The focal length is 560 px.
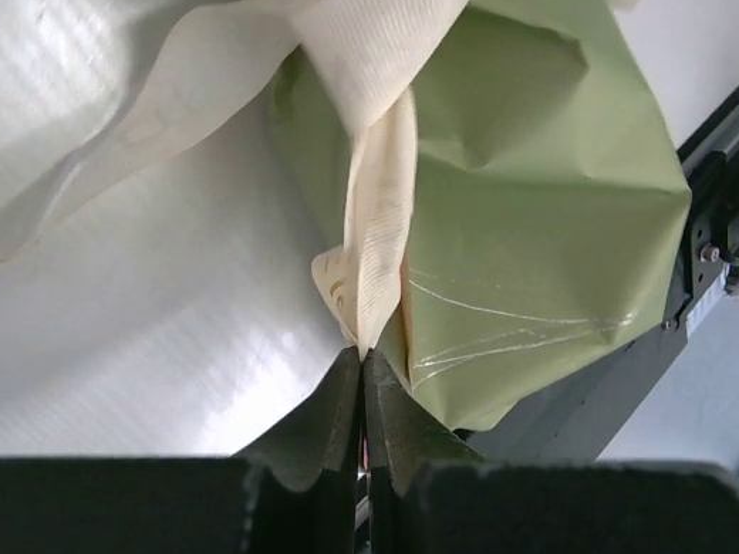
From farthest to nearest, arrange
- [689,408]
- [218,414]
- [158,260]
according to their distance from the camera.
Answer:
[689,408], [218,414], [158,260]

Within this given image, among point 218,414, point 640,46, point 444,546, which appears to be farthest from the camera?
point 640,46

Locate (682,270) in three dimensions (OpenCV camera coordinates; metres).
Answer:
(0.215, -0.004, 0.380)

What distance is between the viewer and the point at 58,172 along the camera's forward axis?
0.450 feet

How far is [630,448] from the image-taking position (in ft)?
1.380

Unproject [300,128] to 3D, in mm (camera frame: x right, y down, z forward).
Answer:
(-19, -41, 156)

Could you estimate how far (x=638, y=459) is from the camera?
44.1cm

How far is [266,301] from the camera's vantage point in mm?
186

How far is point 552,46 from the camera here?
157mm

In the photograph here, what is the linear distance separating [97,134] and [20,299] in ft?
0.151

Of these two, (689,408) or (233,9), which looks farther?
(689,408)

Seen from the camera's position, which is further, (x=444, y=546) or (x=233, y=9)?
(x=233, y=9)

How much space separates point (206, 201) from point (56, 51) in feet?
0.169

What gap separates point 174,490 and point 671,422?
1.699 feet

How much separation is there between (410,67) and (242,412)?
0.128 meters

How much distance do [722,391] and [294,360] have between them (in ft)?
1.613

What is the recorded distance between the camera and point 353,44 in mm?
121

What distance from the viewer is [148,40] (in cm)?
14.1

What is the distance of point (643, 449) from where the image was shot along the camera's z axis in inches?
17.30

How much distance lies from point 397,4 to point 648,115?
0.088 metres

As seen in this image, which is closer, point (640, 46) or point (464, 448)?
point (464, 448)

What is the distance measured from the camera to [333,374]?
0.121m

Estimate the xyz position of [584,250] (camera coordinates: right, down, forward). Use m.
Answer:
(0.064, -0.008, 0.167)
